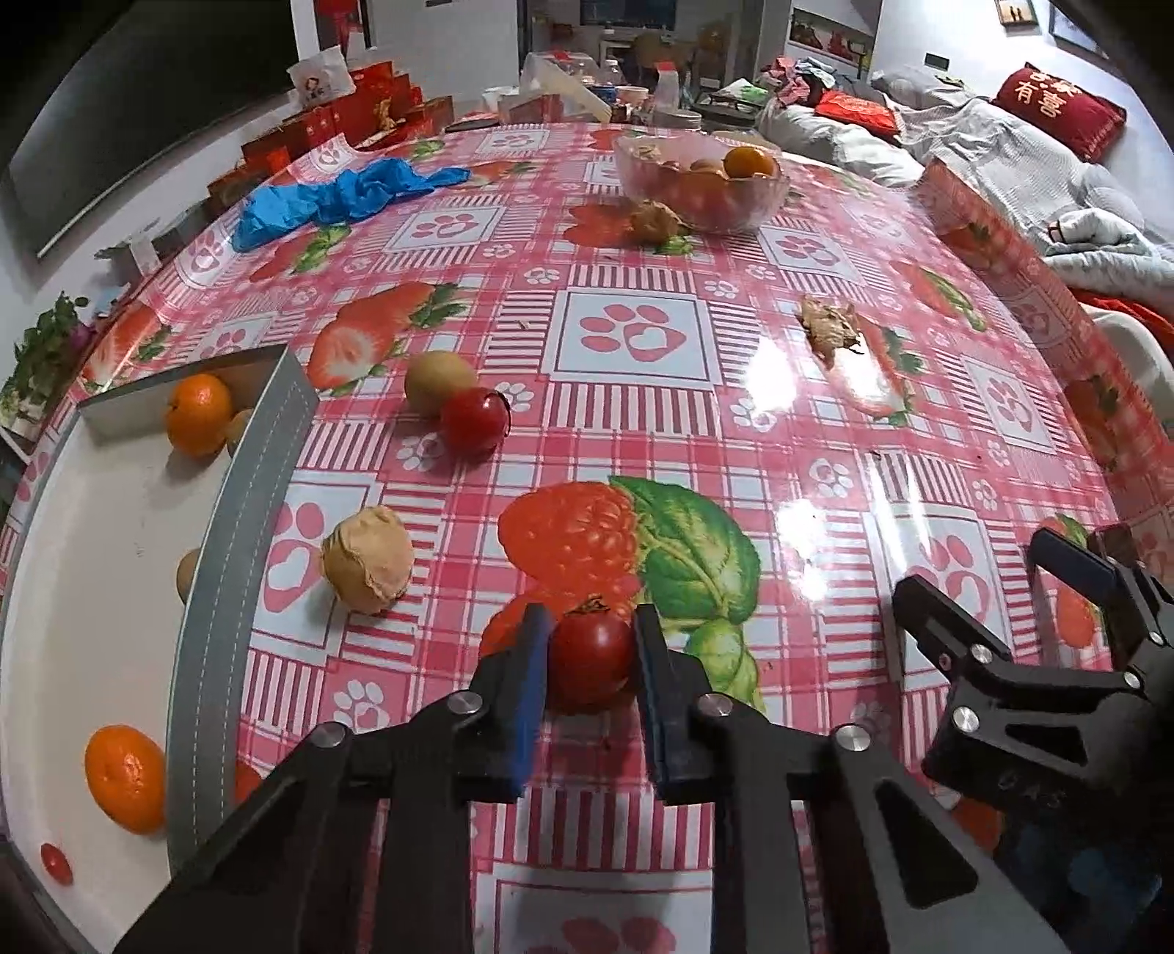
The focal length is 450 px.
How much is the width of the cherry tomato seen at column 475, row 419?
1.0 in
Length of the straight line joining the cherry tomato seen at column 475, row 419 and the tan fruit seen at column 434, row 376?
1.0 in
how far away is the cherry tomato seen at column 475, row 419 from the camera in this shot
5.9 in
